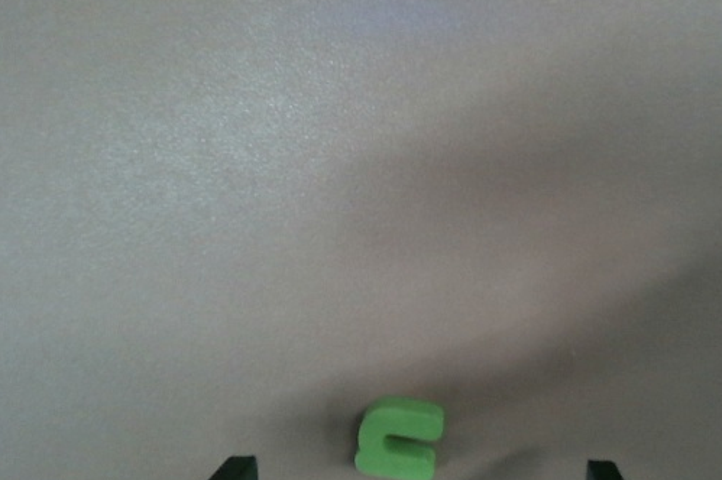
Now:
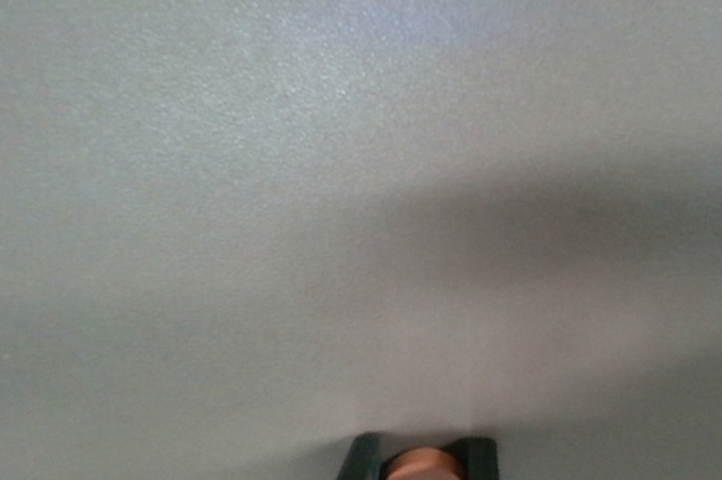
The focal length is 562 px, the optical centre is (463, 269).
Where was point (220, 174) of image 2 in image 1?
[77, 446]
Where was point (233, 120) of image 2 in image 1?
[76, 405]
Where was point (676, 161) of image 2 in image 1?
[436, 372]
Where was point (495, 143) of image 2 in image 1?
[288, 385]
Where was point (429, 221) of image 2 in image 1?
[253, 452]
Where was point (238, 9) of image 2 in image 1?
[56, 322]
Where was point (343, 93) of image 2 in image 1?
[158, 369]
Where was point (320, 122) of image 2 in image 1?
[145, 394]
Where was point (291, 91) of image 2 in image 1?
[116, 375]
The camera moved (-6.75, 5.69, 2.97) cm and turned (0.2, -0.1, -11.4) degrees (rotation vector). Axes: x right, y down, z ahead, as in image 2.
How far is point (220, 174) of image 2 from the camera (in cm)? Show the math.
Same point in image 1: (77, 446)
Lens distortion: small
Corrected for the turn = (77, 446) rotated by (-0.2, 0.1, 11.4) degrees = (51, 368)
Disparity in y = 368 − 174 = 194 px
Pixels from centre = 368 − 269 = 99 px
Depth = (focal length × move down − pixels from centre × move ahead) ÷ disparity = (562 × 5.69 − 99 × 2.97) ÷ 194 = (3197.78 − 294.03) ÷ 194 = 2903.75 ÷ 194 = 15.0 cm
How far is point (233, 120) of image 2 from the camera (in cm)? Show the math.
Same point in image 1: (76, 405)
Lens distortion: small
Corrected for the turn = (76, 405) rotated by (-0.2, 0.1, 11.4) degrees = (58, 328)
Disparity in y = 328 − 120 = 208 px
Pixels from centre = 328 − 269 = 59 px
Depth = (focal length × move down − pixels from centre × move ahead) ÷ disparity = (562 × 5.69 − 59 × 2.97) ÷ 208 = (3197.78 − 175.23) ÷ 208 = 3022.55 ÷ 208 = 14.5 cm
